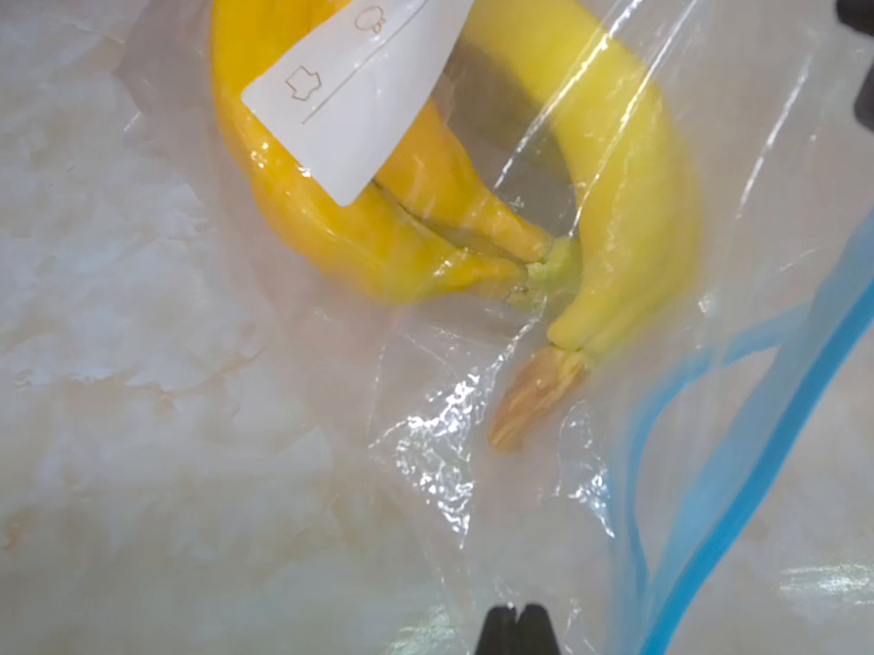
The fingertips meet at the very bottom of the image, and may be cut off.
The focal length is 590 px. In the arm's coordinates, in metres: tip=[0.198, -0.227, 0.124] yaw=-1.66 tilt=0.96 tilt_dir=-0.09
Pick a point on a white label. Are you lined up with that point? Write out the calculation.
White label: at (339, 99)
Where the gripper would land, going straight down: (518, 636)
Offset right in the image ~ -0.047 m
Offset up in the image ~ 0.116 m
Image right, in the arm's axes = (cos(yaw), sin(yaw)) = (cos(-1.66), sin(-1.66)) = (-0.089, -0.996)
Image up, in the arm's axes = (-sin(yaw), cos(yaw)) = (0.996, -0.089)
Move = offset right * image right + offset up * image up = -0.047 * (-0.089, -0.996) + 0.116 * (0.996, -0.089) = (0.120, 0.036) m
New position = tip + move = (0.198, -0.227) + (0.120, 0.036) = (0.318, -0.191) m
Distance to move = sqrt(0.120**2 + 0.036**2) = 0.125 m
Lined up (within 0.02 m)? 0.125 >= 0.02, so no
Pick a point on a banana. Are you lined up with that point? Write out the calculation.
Banana: at (368, 244)
Where the gripper would land, going straight down: (518, 636)
Offset right in the image ~ -0.045 m
Offset up in the image ~ 0.097 m
Image right, in the arm's axes = (cos(yaw), sin(yaw)) = (cos(-1.66), sin(-1.66)) = (-0.089, -0.996)
Image up, in the arm's axes = (-sin(yaw), cos(yaw)) = (0.996, -0.089)
Move = offset right * image right + offset up * image up = -0.045 * (-0.089, -0.996) + 0.097 * (0.996, -0.089) = (0.101, 0.036) m
New position = tip + move = (0.198, -0.227) + (0.101, 0.036) = (0.299, -0.191) m
Distance to move = sqrt(0.101**2 + 0.036**2) = 0.107 m
Lined up (within 0.02 m)? 0.107 >= 0.02, so no
